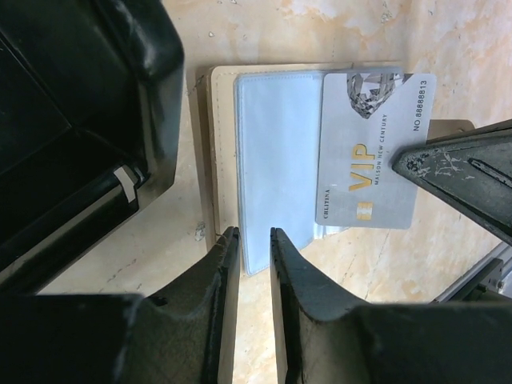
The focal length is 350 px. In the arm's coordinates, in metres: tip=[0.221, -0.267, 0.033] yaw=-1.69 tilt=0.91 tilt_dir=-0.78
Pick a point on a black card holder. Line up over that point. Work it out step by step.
Black card holder: pixel (6, 104)
Going straight down, the gripper lands at: (230, 226)
Error right in the picture ≈ -0.082 m
Error up in the picture ≈ 0.054 m
Picture right, in the arm's axes = (cos(yaw), sin(yaw)) = (cos(-1.69), sin(-1.69)) = (-0.119, -0.993)
Picture up, in the arm's axes = (-sin(yaw), cos(yaw)) = (0.993, -0.119)
Move = error right × picture right + error up × picture up = -0.082 × (-0.119, -0.993) + 0.054 × (0.993, -0.119) = (0.063, 0.075) m
Goal = tip + move = (0.221, -0.267) + (0.063, 0.075) = (0.284, -0.192) m
Distance to move = √(0.063² + 0.075²) = 0.098 m
Lined up before the move (within 0.02 m)? 0.098 ≥ 0.02, so no
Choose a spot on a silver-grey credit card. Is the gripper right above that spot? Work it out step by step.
Silver-grey credit card: pixel (366, 153)
Going straight down, the gripper lands at: (230, 226)
Error right in the picture ≈ 0.074 m
Error up in the picture ≈ 0.033 m
Picture right, in the arm's axes = (cos(yaw), sin(yaw)) = (cos(-1.69), sin(-1.69)) = (-0.119, -0.993)
Picture up, in the arm's axes = (-sin(yaw), cos(yaw)) = (0.993, -0.119)
Move = error right × picture right + error up × picture up = 0.074 × (-0.119, -0.993) + 0.033 × (0.993, -0.119) = (0.024, -0.077) m
Goal = tip + move = (0.221, -0.267) + (0.024, -0.077) = (0.245, -0.344) m
Distance to move = √(0.024² + (-0.077)²) = 0.081 m
Lined up (within 0.02 m)? 0.081 ≥ 0.02, so no
